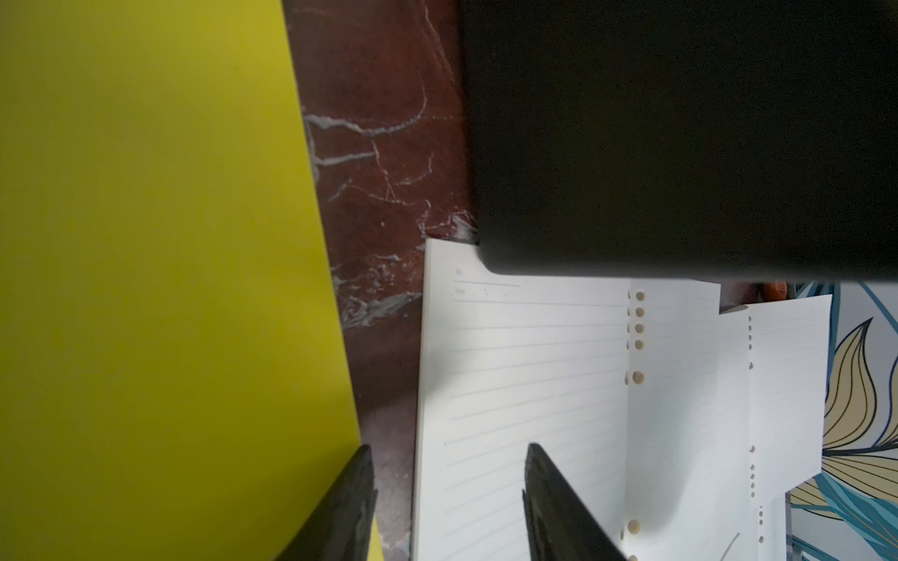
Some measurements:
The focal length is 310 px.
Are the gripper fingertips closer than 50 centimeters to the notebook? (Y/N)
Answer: Y
